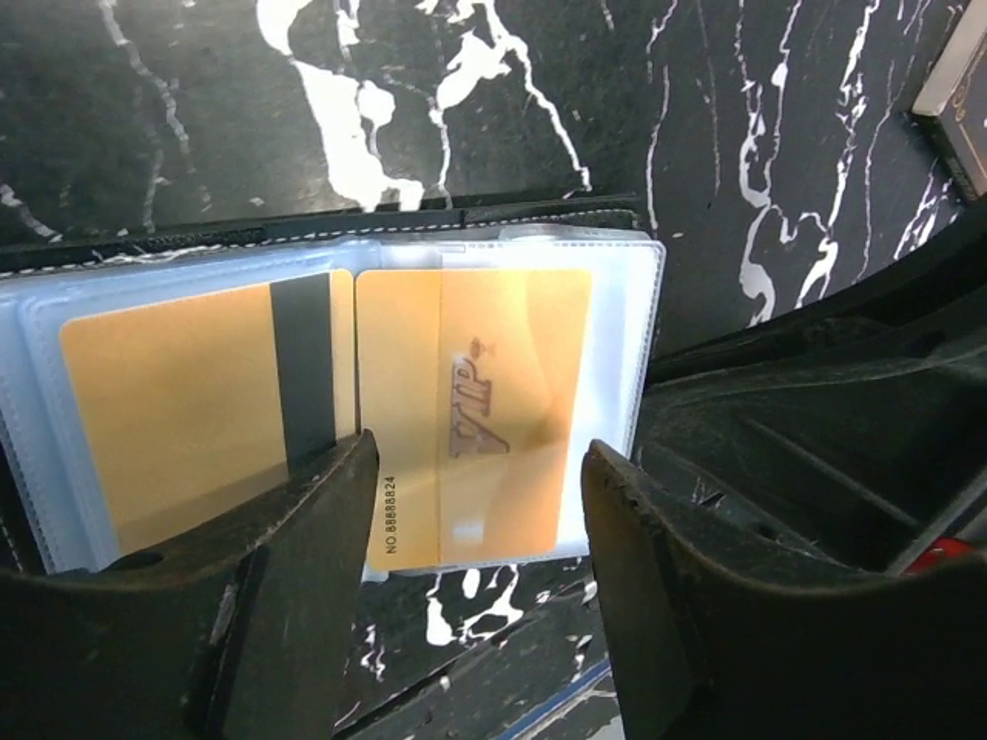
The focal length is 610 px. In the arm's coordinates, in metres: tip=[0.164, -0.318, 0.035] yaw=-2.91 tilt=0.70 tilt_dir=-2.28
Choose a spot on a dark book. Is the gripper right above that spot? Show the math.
Dark book: at (950, 107)
Where the gripper would land: (463, 441)
Error right in the image ≈ 0.224 m
Error up in the image ≈ 0.070 m
Image right, in the arm's axes = (cos(yaw), sin(yaw)) = (cos(-2.91), sin(-2.91)) = (-0.973, -0.230)
Image up, in the arm's axes = (-sin(yaw), cos(yaw)) = (0.230, -0.973)
Move = error right * image right + error up * image up = 0.224 * (-0.973, -0.230) + 0.070 * (0.230, -0.973) = (-0.202, -0.120) m
New position = tip + move = (0.164, -0.318) + (-0.202, -0.120) = (-0.038, -0.438) m
Distance to move = sqrt((-0.202)^2 + (-0.120)^2) = 0.235 m
Lined up (within 0.02 m)? 0.235 >= 0.02, so no
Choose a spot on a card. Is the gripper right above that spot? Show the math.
Card: at (471, 353)
Where the gripper would land: (463, 441)
Error right in the image ≈ 0.003 m
Error up in the image ≈ 0.024 m
Image right, in the arm's axes = (cos(yaw), sin(yaw)) = (cos(-2.91), sin(-2.91)) = (-0.973, -0.230)
Image up, in the arm's axes = (-sin(yaw), cos(yaw)) = (0.230, -0.973)
Move = error right * image right + error up * image up = 0.003 * (-0.973, -0.230) + 0.024 * (0.230, -0.973) = (0.003, -0.024) m
New position = tip + move = (0.164, -0.318) + (0.003, -0.024) = (0.167, -0.342) m
Distance to move = sqrt(0.003^2 + (-0.024)^2) = 0.024 m
Lined up (within 0.02 m)? 0.024 >= 0.02, so no
